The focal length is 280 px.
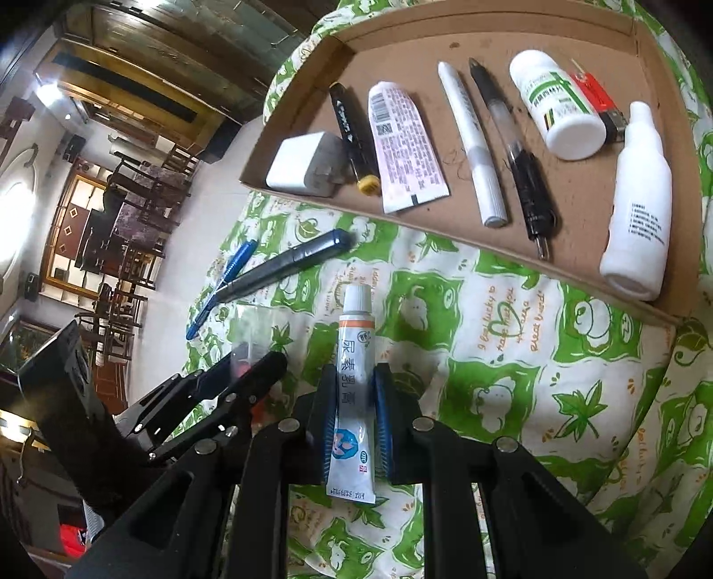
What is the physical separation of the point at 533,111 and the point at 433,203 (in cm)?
7.5

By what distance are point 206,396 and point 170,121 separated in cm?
288.4

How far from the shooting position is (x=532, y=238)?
0.10 m

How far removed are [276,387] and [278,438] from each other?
115 millimetres

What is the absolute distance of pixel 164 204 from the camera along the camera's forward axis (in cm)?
245.5

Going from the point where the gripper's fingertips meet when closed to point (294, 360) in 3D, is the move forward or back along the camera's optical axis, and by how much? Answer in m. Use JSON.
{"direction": "forward", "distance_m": 0.045}

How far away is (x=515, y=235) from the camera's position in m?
0.11

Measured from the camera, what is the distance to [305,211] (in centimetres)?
19.8

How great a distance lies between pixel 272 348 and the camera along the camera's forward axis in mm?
187

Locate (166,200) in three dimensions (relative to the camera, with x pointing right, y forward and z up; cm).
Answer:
(-217.4, 245.1, 114.3)

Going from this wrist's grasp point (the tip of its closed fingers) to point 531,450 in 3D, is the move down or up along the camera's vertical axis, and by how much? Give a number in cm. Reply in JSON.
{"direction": "down", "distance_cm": 2.8}

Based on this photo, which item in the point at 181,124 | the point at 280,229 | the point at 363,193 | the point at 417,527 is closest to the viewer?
the point at 417,527

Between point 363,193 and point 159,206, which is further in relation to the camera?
point 159,206

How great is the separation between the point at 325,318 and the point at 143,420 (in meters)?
0.14

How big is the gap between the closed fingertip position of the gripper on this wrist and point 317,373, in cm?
4.2

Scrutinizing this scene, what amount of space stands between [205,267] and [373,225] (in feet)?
6.11

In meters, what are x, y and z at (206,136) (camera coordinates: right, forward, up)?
(-1.432, 1.997, 1.561)

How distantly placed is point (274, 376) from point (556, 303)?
159 mm

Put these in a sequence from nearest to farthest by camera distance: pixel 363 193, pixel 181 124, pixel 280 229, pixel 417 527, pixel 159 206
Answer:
pixel 417 527 → pixel 363 193 → pixel 280 229 → pixel 181 124 → pixel 159 206

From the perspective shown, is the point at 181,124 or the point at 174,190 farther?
the point at 174,190

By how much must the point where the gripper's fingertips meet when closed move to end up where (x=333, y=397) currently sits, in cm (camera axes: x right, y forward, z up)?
(-0.9, -3.4, 0.1)

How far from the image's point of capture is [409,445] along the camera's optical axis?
0.07m

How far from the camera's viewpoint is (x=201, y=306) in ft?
0.86

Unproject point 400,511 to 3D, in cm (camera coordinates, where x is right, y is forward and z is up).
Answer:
(2.3, 11.0, -11.0)

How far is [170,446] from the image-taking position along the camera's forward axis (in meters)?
0.10

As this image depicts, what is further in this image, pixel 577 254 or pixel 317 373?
pixel 317 373

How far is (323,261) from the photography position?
0.577 ft
